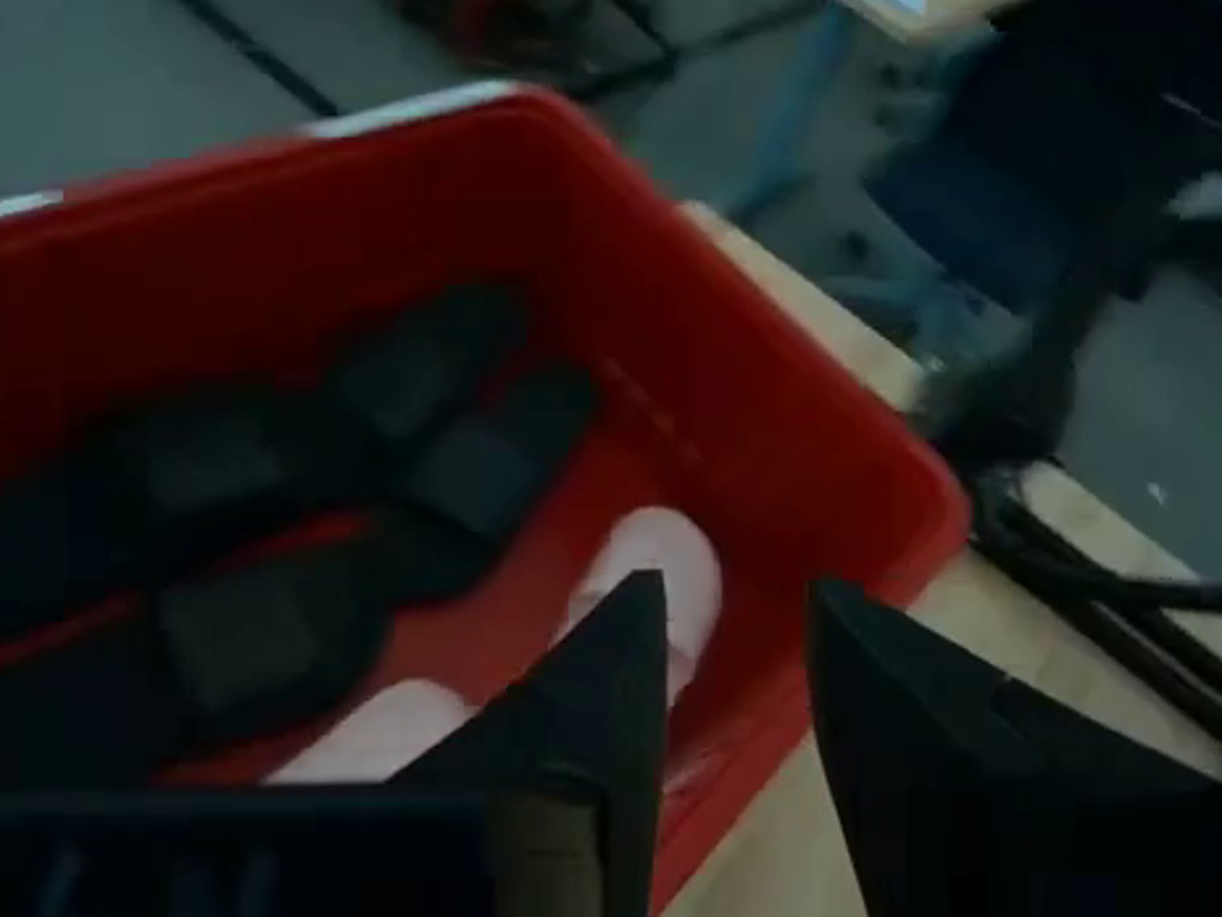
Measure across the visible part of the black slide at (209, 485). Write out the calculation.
Real span ≈ 9.9 cm
Opposite edges: (176, 397), (233, 550)
Span in pixels = sqrt((233 - 176)^2 + (550 - 397)^2) = 163 px
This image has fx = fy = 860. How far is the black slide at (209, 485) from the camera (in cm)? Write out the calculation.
Distance = focal length * real span / span in pixels = 860 * 9.9 / 163 = 52.2 cm
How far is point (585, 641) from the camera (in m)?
0.08
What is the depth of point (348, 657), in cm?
50.4
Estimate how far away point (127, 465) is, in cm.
48.2
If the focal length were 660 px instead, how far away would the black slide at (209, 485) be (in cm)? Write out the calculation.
Distance = focal length * real span / span in pixels = 660 * 9.9 / 163 = 40.1 cm
